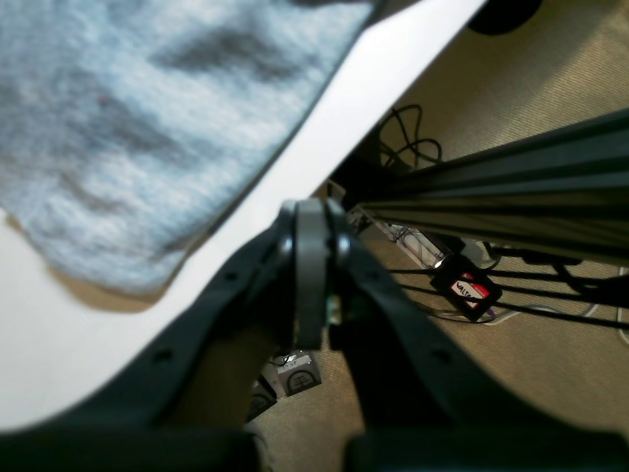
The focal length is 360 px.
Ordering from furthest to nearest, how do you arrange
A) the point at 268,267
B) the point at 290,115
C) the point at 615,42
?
1. the point at 615,42
2. the point at 290,115
3. the point at 268,267

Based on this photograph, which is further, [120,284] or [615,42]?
[615,42]

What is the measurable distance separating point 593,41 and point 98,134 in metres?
1.200

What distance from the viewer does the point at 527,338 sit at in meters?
0.966

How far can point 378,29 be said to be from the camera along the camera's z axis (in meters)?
0.128

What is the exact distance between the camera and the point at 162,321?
5.20 inches

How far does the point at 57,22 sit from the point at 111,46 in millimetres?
14

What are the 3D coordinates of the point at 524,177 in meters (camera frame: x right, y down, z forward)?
(0.135, -0.038, 0.231)

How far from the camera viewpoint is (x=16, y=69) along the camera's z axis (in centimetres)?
9.3

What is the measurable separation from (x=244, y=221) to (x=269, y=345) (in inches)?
2.05

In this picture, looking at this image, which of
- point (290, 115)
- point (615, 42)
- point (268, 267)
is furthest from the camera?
point (615, 42)

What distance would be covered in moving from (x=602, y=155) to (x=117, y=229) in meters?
0.218

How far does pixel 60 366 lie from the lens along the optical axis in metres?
0.132

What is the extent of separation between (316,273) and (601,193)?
15.4 cm

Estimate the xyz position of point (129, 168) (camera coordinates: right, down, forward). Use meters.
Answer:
(-0.055, -0.020, 0.105)

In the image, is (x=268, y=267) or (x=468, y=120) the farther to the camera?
(x=468, y=120)

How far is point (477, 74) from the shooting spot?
906mm

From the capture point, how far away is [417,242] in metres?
0.904

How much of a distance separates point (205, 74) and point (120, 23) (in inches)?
0.99

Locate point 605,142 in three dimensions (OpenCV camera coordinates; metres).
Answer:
(0.148, -0.047, 0.183)

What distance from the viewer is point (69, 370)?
0.132 m

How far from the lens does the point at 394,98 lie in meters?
0.131
